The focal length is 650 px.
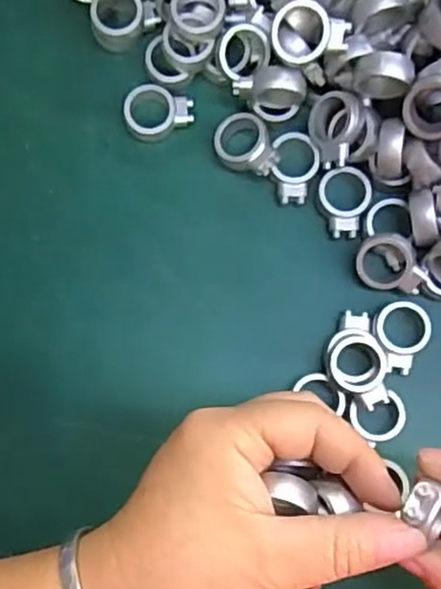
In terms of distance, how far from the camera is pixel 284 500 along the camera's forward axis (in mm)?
221

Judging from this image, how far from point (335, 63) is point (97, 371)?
0.180 m

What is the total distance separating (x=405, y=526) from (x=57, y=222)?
0.702 feet

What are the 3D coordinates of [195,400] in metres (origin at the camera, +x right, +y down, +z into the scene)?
(-0.013, 0.053, 0.315)

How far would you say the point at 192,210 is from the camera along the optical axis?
1.080 ft

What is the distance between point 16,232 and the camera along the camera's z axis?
32.1cm

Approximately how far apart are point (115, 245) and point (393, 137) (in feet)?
0.457

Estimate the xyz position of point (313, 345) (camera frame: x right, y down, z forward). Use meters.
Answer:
(0.044, 0.026, 0.317)

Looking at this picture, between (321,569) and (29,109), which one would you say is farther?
(29,109)

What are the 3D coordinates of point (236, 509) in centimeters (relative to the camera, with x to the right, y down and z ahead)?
(0.5, 7.1, 20.7)

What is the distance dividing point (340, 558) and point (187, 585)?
0.051 metres

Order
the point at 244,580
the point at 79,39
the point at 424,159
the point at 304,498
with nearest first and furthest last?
1. the point at 244,580
2. the point at 304,498
3. the point at 424,159
4. the point at 79,39

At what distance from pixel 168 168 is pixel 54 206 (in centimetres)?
6.0

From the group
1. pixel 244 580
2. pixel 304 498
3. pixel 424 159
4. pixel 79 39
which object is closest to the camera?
pixel 244 580

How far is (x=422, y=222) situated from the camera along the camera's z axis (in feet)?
1.019

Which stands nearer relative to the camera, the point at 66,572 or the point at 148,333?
the point at 66,572

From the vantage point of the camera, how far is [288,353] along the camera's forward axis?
31.7 cm

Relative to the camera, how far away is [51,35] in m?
0.345

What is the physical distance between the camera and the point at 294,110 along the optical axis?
1.084 feet

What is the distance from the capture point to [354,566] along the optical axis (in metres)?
0.206

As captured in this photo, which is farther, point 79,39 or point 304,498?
point 79,39

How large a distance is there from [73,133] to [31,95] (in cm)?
3.1

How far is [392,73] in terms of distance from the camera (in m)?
0.299
